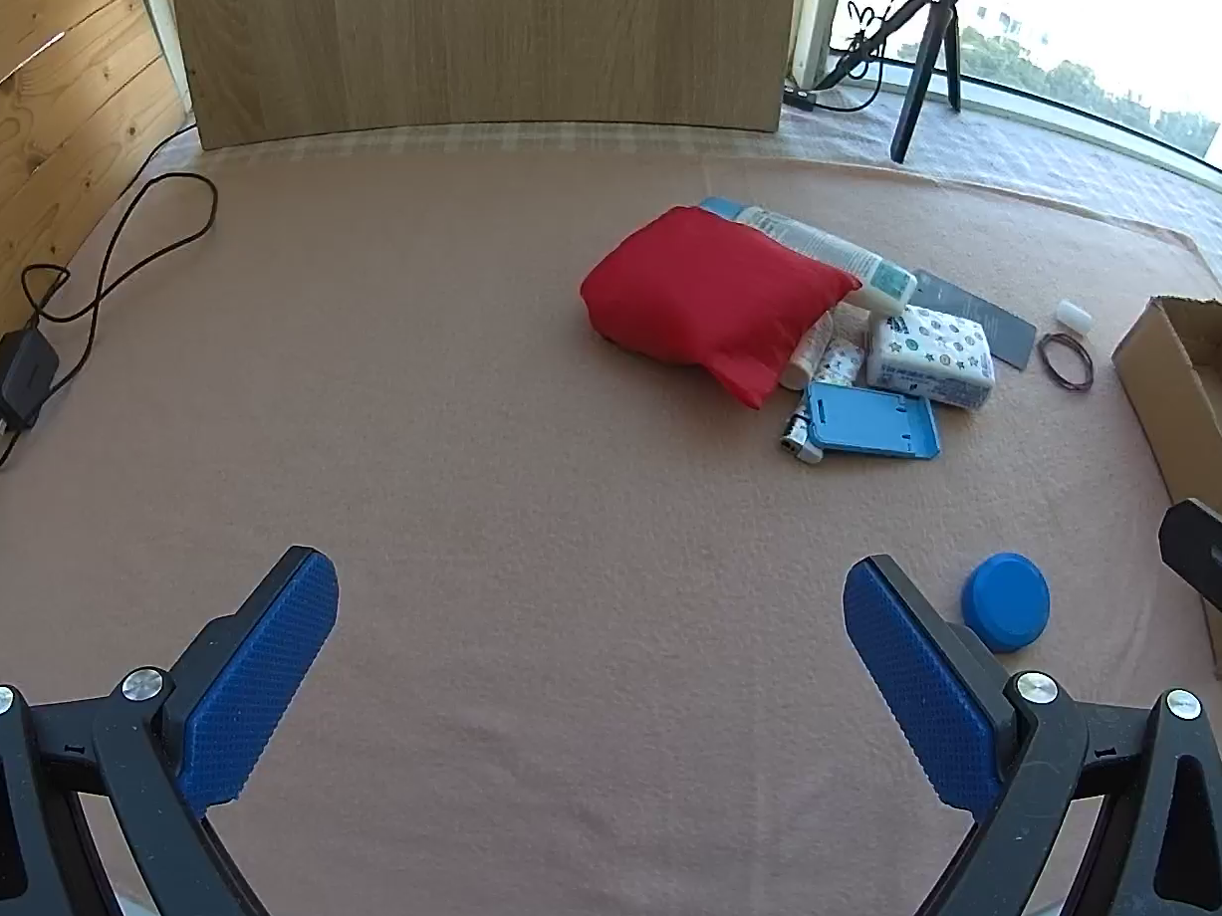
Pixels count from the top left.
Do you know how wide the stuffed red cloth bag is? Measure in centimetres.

10.9 cm

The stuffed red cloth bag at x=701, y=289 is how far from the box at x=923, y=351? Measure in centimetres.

12.8 cm

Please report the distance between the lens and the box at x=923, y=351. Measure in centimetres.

29.6 cm

